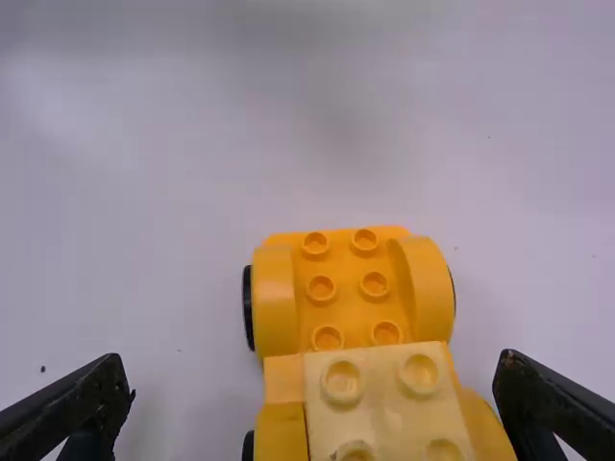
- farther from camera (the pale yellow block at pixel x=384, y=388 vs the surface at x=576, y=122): surface at x=576, y=122
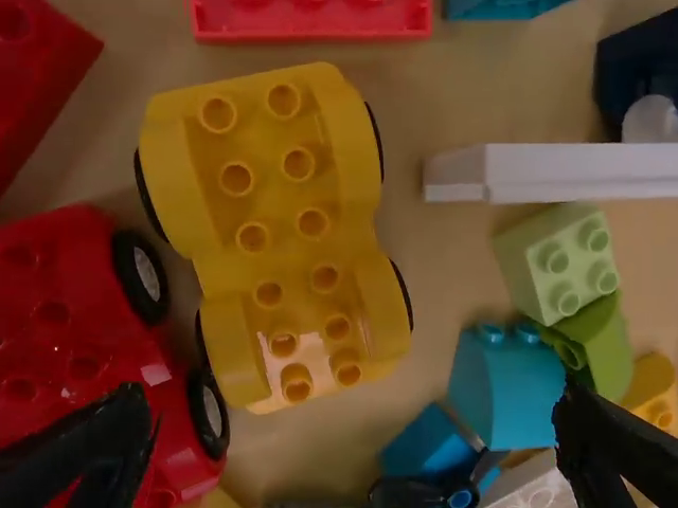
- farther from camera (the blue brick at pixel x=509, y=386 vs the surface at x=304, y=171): blue brick at pixel x=509, y=386
